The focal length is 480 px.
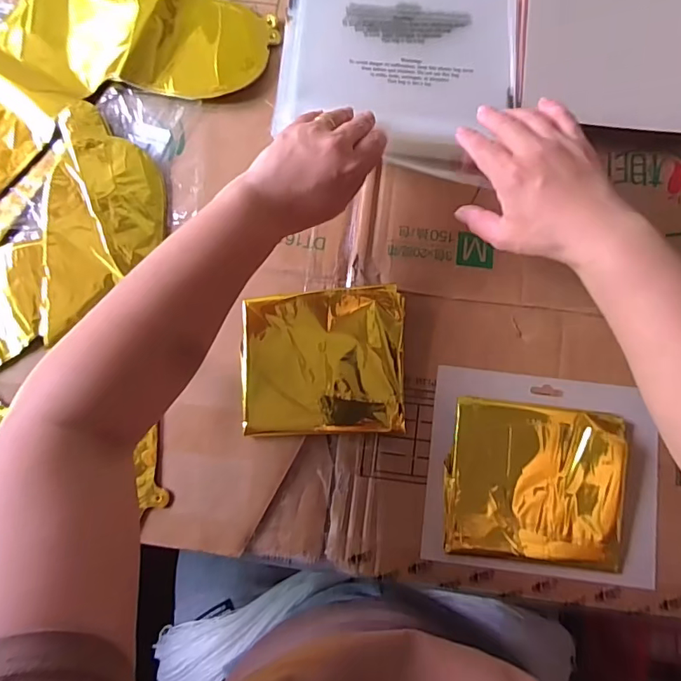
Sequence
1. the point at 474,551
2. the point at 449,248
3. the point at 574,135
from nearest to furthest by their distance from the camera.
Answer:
the point at 574,135, the point at 474,551, the point at 449,248

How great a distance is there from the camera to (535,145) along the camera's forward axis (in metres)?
0.351

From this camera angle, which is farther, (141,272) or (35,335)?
(35,335)

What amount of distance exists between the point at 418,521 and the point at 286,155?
1.044 ft

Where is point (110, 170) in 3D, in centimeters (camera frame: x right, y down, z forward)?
(-22.1, -16.3, 45.9)

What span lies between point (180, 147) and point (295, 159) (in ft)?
0.623

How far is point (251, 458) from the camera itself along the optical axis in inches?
16.55

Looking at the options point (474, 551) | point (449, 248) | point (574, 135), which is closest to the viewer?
point (574, 135)

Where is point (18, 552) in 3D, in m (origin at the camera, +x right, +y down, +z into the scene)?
(-0.159, 0.105, 0.236)

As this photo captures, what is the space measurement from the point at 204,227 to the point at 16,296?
247 mm

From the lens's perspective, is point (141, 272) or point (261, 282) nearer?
point (141, 272)

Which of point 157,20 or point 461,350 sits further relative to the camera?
point 157,20

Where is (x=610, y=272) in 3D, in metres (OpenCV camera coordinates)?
(0.185, -0.047, 0.328)

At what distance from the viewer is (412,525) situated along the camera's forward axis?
41.5cm

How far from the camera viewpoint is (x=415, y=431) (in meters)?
0.425

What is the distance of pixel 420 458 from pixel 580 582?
0.167m

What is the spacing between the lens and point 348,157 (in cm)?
36.1

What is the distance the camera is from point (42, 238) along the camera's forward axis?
460mm

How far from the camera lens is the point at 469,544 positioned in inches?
15.93

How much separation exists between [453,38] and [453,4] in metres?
0.040

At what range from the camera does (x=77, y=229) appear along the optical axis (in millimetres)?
448

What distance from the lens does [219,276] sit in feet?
1.116

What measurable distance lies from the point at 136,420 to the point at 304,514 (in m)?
0.185
